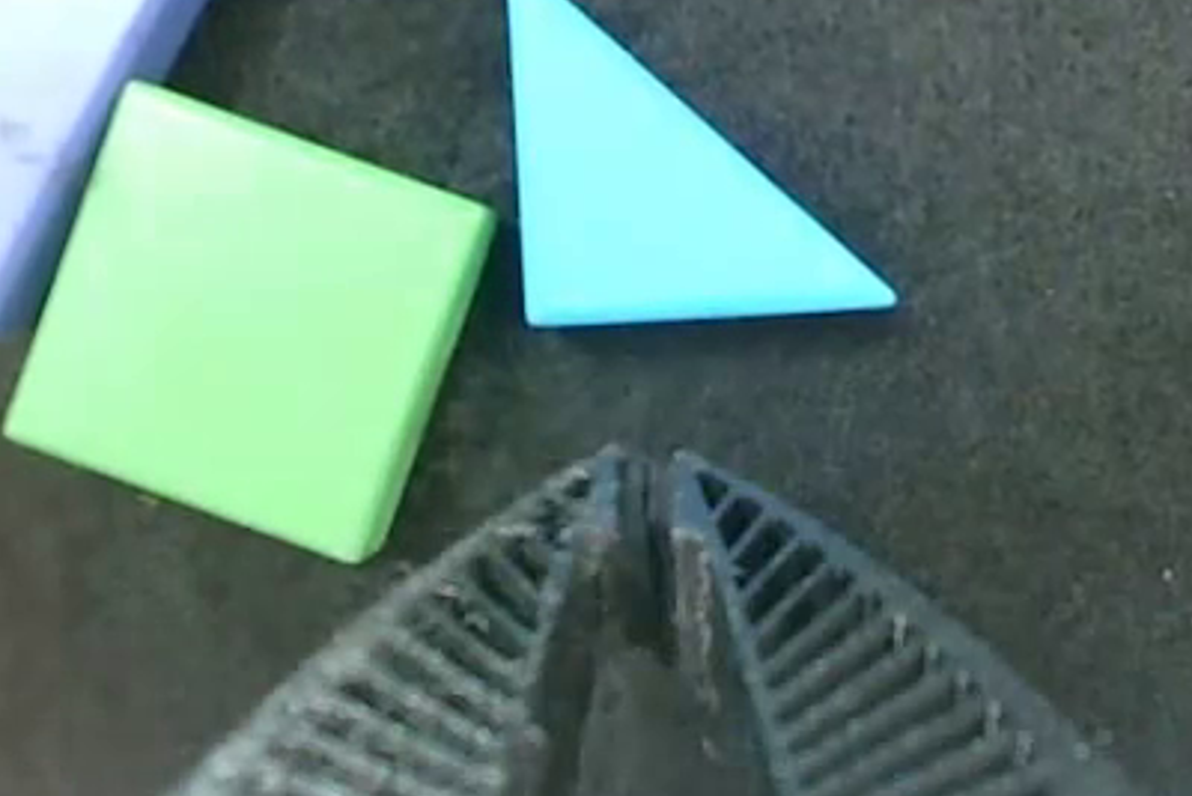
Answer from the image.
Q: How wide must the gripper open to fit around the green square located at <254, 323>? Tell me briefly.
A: Approximately 3.8 cm.
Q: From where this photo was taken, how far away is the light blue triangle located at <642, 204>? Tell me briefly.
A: Roughly 12.8 cm from the viewpoint.
